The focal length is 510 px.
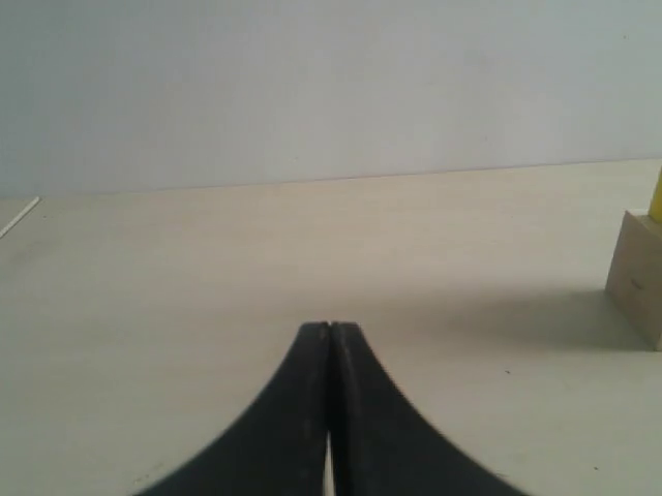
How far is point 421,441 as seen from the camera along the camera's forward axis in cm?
7.1

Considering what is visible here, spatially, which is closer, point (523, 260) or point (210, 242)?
point (523, 260)

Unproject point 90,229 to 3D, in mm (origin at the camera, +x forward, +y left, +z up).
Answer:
(599, 279, -6)

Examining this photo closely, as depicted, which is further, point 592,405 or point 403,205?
point 403,205

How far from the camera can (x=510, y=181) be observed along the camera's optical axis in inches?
25.97

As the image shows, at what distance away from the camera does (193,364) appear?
39.5cm

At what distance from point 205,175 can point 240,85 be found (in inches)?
5.24

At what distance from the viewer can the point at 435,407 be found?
347 mm

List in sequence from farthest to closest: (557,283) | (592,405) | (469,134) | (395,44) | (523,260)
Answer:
(469,134) > (395,44) > (523,260) > (557,283) > (592,405)

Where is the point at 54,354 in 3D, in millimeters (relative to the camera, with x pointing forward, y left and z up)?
(414, 221, -105)

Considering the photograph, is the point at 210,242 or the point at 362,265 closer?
the point at 362,265

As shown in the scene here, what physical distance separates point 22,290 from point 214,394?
0.841 feet

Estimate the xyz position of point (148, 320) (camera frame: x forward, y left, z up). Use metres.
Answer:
(0.445, 0.157, -0.084)

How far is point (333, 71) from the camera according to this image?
0.617 m

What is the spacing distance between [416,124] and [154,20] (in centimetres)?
33.4

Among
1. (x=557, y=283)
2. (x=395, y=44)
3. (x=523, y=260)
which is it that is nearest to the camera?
(x=557, y=283)

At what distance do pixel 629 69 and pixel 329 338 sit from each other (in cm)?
67.8

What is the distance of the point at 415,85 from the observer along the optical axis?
630mm

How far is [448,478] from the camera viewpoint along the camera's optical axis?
0.062m

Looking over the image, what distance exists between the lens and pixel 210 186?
0.691 metres

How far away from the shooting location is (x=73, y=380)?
1.271ft

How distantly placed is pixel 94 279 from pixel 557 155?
0.587 meters

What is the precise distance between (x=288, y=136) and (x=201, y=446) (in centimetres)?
41.7
